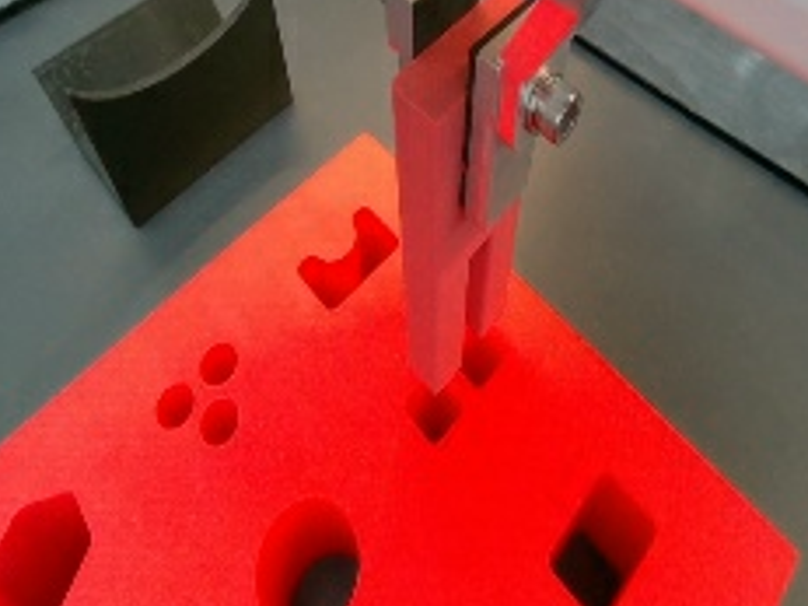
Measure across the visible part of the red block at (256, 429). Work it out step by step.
Actual size ≈ 24.8 cm
Opposite edges: (22, 429), (669, 429)
Size in pixels = 669 - 22 = 647 px
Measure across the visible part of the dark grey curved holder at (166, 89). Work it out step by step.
Actual size ≈ 10.5 cm
Opposite edges: (139, 7), (229, 149)
Size in pixels = √((229 - 139)² + (149 - 7)²) = 168 px
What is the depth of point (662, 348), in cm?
27.7
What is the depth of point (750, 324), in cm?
28.2
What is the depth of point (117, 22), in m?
0.361
